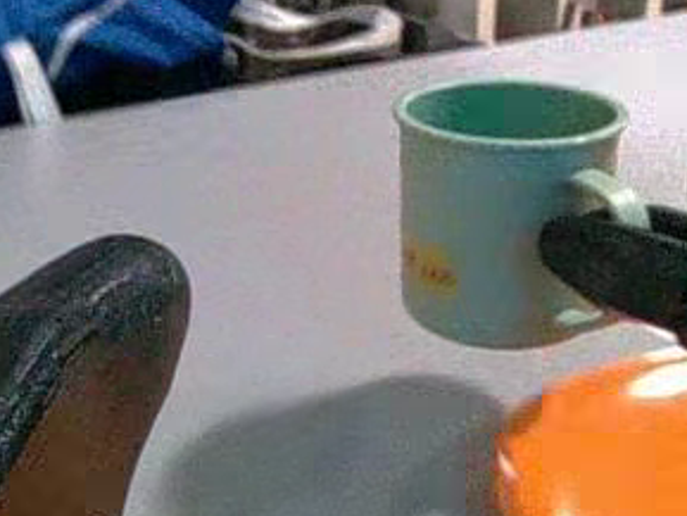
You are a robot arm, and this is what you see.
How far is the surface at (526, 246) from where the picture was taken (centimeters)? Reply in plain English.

Looking through the camera, the surface at (526, 246) is about 32.5 cm away.

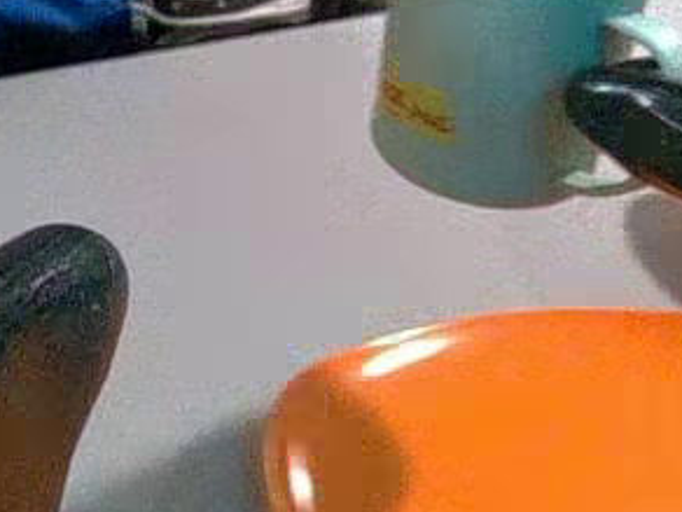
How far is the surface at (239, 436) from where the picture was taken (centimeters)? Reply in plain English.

Looking through the camera, the surface at (239, 436) is about 35.5 cm away.

